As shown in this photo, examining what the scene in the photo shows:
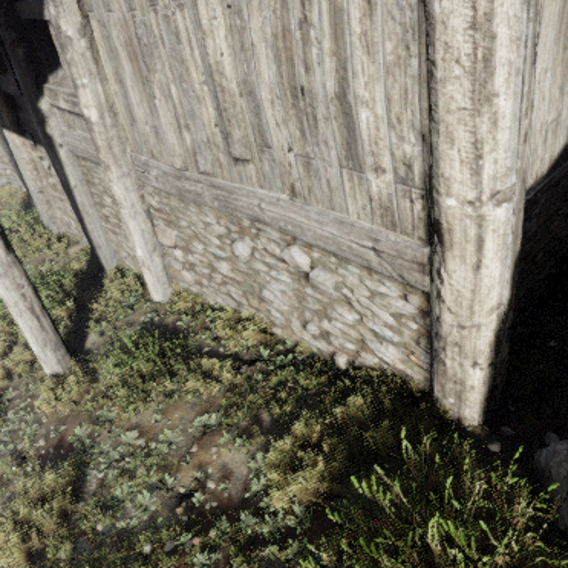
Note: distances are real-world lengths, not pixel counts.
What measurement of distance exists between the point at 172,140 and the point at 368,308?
9.11 feet

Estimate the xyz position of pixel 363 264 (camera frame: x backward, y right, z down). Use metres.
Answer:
(-4.28, 0.65, -0.17)

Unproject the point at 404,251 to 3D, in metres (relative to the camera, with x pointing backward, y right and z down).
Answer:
(-3.86, 0.89, -0.25)

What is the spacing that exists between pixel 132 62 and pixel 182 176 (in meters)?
1.37

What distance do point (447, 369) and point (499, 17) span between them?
2554 mm

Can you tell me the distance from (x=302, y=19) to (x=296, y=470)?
3.56 metres

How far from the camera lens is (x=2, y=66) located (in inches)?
328

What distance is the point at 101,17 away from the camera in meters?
5.16

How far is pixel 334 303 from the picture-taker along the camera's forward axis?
4.98 meters

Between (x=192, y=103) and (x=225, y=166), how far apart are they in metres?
0.70

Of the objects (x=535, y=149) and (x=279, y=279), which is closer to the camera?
(x=535, y=149)

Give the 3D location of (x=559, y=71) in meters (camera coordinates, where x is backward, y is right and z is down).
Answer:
(-3.82, 1.98, -1.56)

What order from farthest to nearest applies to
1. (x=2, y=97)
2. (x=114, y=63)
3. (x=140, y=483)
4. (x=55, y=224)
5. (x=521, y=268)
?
1. (x=55, y=224)
2. (x=2, y=97)
3. (x=114, y=63)
4. (x=140, y=483)
5. (x=521, y=268)

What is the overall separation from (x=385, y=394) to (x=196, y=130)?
3192 millimetres

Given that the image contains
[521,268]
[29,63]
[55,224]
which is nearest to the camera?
[521,268]

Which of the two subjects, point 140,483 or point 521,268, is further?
point 140,483

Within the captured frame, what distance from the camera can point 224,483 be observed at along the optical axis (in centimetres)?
458

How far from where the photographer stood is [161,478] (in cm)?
502

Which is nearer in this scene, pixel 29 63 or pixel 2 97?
pixel 29 63

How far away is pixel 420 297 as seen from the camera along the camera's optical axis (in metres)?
4.13

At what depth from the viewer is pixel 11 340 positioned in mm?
8564

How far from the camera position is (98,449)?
18.4ft

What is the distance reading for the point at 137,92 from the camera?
546cm
